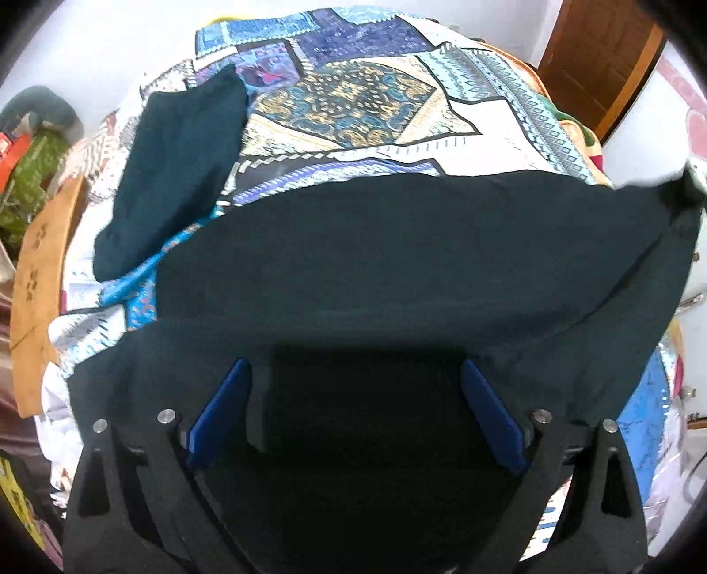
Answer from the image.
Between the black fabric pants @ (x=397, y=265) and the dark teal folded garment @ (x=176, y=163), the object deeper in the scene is the dark teal folded garment.
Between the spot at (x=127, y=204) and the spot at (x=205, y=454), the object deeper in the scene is the spot at (x=127, y=204).
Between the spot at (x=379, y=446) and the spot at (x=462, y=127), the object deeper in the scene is the spot at (x=462, y=127).
